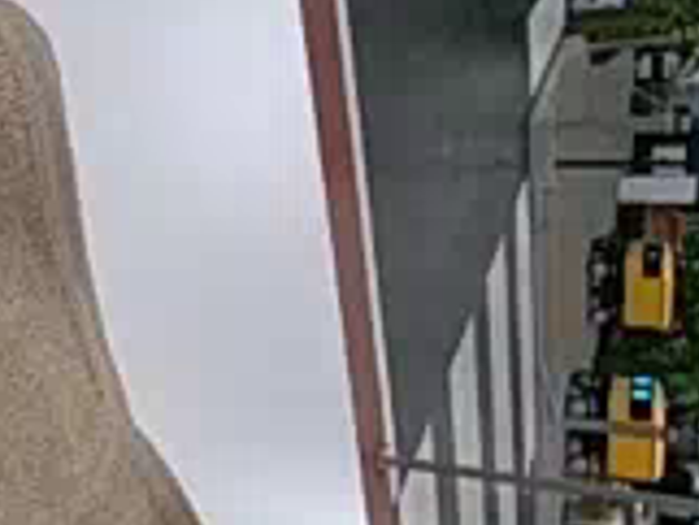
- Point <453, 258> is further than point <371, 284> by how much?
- The gap is 1.01 m.
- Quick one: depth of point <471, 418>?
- Around 4.67 m.
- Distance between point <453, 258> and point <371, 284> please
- The distance is about 1.08 m.
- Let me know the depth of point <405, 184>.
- Depth: 3.51 m.
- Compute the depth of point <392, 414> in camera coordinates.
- 3.50 m from the camera.
